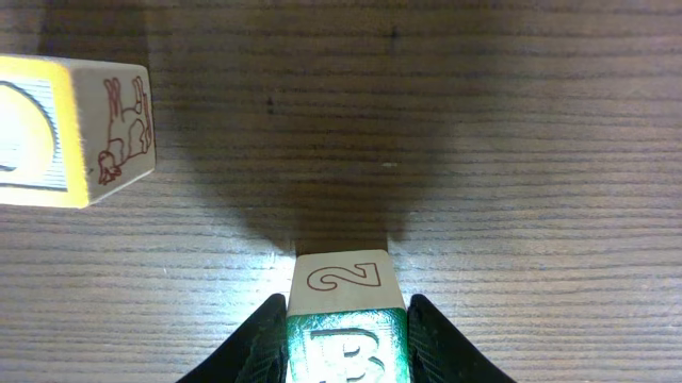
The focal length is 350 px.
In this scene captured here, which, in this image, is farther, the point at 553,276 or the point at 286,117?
the point at 553,276

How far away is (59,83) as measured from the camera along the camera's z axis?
0.064 meters

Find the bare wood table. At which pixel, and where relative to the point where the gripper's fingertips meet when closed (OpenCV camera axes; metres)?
[512,160], offset (0.052, -0.043, 0.009)

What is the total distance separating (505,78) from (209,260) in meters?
0.105

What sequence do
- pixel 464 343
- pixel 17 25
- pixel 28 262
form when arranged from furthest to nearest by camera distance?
pixel 28 262
pixel 17 25
pixel 464 343

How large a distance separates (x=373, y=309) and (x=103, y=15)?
0.100 meters

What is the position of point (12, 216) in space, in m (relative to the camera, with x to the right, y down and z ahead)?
(-0.100, 0.007, 0.103)

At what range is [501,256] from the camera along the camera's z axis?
115 millimetres

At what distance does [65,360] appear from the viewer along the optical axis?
0.396 ft

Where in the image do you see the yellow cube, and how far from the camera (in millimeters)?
(64, 127), 66 millimeters

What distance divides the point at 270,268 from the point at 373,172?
46mm

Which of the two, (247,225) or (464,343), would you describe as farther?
(247,225)

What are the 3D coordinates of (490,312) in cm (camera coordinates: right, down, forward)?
(5.2, 4.3, 12.2)

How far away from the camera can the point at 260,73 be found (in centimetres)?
9.3

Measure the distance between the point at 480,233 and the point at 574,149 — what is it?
0.038 m

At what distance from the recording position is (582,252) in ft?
0.380

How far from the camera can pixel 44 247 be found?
0.351 feet

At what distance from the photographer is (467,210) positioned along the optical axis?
0.109 m

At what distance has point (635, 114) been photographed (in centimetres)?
10.1
